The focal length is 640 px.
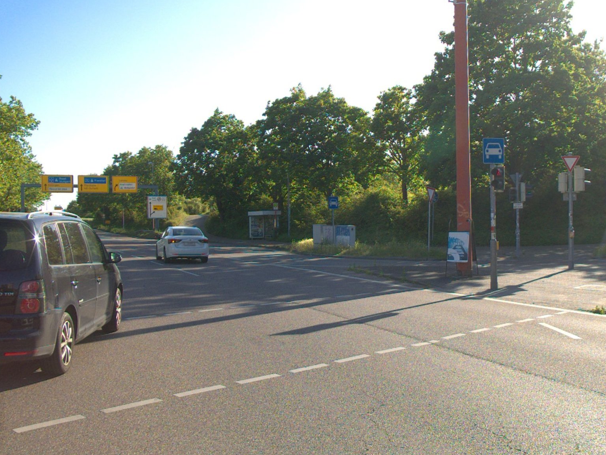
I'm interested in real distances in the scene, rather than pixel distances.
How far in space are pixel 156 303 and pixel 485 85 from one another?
23691 millimetres

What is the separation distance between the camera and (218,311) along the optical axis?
11.3 meters

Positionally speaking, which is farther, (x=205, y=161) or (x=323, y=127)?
(x=205, y=161)

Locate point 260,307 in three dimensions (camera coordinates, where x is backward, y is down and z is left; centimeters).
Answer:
(-1183, 141, 79)

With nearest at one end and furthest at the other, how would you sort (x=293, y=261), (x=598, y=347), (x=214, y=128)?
(x=598, y=347) → (x=293, y=261) → (x=214, y=128)

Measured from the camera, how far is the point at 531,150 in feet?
109

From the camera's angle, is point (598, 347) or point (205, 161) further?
point (205, 161)

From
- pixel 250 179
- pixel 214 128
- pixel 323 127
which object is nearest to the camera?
pixel 323 127

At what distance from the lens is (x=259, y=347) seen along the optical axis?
26.1 ft

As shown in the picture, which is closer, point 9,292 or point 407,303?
point 9,292

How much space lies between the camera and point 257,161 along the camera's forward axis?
58188mm

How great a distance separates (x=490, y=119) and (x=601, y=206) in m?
9.08

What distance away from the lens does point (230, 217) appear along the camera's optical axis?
65.6 m

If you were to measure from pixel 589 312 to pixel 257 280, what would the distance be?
9.16 m

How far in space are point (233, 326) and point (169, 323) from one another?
1194mm

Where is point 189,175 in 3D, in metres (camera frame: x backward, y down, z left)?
(-65.78, -5.02, 11.67)

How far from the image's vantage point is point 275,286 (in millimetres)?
15669

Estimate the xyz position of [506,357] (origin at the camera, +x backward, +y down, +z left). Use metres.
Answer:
(-7.28, 1.43, -2.36)

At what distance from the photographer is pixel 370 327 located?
31.0ft

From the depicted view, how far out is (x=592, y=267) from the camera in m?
19.0

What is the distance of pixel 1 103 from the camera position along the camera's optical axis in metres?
37.9

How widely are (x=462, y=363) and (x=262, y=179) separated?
173 ft

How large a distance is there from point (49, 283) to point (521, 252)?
82.9 feet
